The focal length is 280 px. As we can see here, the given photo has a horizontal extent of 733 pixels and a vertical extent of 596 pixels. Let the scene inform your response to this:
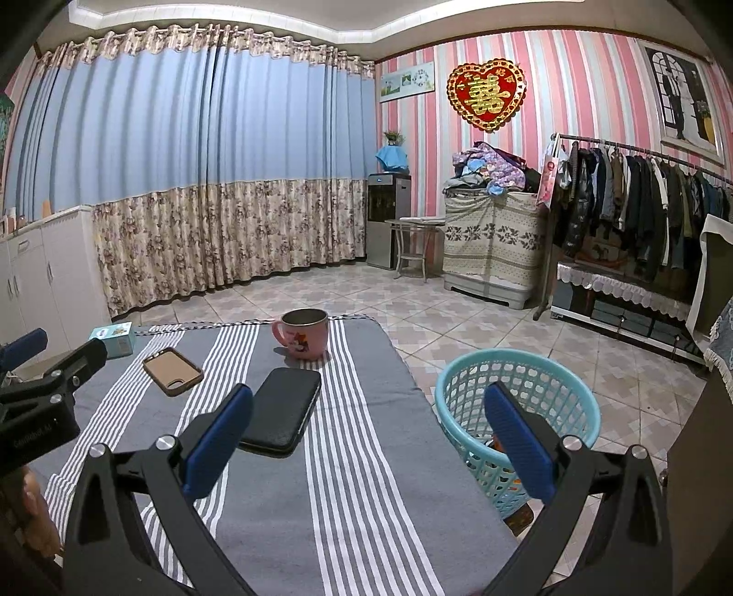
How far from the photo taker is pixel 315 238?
9.431ft

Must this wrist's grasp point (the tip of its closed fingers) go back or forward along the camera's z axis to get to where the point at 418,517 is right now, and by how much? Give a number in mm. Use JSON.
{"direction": "forward", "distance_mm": 65}

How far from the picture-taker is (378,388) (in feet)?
1.282

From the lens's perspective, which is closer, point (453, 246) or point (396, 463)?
point (396, 463)

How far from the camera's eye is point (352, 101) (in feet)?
8.607

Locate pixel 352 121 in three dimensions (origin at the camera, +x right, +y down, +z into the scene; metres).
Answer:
(-0.170, -2.018, 2.711)

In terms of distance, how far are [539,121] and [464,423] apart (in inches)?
98.05

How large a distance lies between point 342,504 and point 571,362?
151.6cm

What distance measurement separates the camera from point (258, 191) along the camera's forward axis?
2.324 meters

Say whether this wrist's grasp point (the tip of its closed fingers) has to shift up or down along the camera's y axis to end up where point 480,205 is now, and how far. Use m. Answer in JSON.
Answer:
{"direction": "up", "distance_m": 0.751}

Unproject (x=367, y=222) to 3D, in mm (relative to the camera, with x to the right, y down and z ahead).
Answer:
(0, -874, 3048)

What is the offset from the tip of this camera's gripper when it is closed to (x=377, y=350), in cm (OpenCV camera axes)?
(1.6, 5.0, 36.6)

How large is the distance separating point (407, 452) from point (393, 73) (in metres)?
3.636

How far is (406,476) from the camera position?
243mm

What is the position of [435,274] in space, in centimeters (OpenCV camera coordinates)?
(67.6, -26.5, 274.1)

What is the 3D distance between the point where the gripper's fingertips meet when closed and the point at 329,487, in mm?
180

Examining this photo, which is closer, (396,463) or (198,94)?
(396,463)

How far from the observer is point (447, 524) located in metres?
0.184

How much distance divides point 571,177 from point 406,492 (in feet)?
6.575

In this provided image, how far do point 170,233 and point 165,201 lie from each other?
27.5 centimetres

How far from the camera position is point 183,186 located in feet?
5.978

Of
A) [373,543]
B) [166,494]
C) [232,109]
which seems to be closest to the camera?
[166,494]

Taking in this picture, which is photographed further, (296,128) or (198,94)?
(296,128)

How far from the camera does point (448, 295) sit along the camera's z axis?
2.234 metres

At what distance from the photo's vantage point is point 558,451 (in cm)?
6.2

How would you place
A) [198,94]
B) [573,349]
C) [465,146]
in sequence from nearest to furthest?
[573,349], [198,94], [465,146]

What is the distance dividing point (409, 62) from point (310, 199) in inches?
79.79
